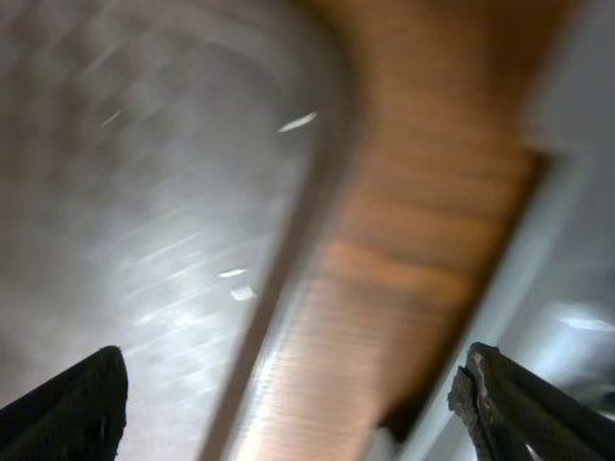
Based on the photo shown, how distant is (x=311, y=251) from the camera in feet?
0.601

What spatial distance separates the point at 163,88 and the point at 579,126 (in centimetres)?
15.9

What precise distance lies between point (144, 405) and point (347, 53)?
7.56 inches

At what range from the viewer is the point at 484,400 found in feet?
0.262

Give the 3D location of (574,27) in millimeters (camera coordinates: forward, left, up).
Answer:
(151, -95, 73)

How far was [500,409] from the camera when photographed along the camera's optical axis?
0.075m

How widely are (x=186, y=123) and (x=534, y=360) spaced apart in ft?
0.617

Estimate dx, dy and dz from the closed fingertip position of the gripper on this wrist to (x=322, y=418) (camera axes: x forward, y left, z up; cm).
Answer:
(12.4, -1.2, -6.4)

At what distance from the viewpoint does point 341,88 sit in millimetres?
158

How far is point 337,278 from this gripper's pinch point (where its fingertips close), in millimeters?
96

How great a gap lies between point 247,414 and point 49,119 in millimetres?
167

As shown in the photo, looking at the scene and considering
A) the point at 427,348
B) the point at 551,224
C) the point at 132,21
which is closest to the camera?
the point at 132,21

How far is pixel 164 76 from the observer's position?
0.153 m

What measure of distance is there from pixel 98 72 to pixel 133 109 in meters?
0.018

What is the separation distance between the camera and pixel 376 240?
0.182 m

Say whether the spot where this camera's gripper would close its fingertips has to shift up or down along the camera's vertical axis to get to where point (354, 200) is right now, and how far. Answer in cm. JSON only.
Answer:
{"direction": "up", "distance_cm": 4.7}

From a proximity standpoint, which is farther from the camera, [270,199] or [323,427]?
[323,427]

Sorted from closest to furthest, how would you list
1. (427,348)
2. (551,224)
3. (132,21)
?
(132,21) → (551,224) → (427,348)

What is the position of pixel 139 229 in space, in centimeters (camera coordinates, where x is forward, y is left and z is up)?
(17.5, 7.2, 0.0)

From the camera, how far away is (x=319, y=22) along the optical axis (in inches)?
5.89

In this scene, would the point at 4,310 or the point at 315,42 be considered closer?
the point at 315,42

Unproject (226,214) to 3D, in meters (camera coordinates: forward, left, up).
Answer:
(0.173, 0.034, 0.007)

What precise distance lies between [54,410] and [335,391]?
0.541 ft

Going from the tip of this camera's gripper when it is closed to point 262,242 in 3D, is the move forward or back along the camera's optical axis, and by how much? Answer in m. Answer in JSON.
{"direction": "forward", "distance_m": 0.082}

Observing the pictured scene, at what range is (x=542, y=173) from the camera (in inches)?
6.72

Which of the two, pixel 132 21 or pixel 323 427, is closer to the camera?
pixel 132 21

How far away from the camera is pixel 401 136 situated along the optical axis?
0.166 m
